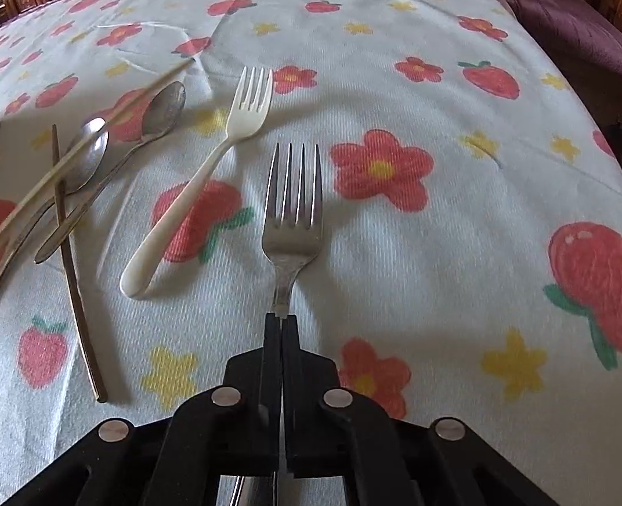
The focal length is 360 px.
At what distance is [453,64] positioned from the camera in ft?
0.776

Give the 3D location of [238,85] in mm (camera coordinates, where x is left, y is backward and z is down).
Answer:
(48, -224, -115)

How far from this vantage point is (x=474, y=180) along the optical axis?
0.177 meters

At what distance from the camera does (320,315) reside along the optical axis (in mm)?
143

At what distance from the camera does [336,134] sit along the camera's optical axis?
7.68 inches

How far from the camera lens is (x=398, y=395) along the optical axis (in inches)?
4.97

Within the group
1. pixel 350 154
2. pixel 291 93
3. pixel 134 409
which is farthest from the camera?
pixel 291 93

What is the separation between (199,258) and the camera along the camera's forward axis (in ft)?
0.516

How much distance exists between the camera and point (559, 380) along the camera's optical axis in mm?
123

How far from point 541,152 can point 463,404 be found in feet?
0.537

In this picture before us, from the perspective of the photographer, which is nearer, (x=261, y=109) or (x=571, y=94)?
(x=261, y=109)

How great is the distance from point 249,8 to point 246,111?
0.645 ft

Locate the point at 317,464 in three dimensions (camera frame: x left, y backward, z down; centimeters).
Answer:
(-0.2, -6.8, 4.6)

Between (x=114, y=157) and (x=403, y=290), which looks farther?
(x=114, y=157)

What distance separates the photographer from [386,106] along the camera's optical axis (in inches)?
8.17

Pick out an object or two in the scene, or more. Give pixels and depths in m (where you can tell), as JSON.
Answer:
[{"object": "purple-cushioned bench", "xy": [588, 20]}, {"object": "white plastic fork", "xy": [199, 183], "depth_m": 0.172}, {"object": "metal fork", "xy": [292, 238], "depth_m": 0.154}]

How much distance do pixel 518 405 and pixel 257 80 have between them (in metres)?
0.226

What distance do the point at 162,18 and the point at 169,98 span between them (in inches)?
8.09
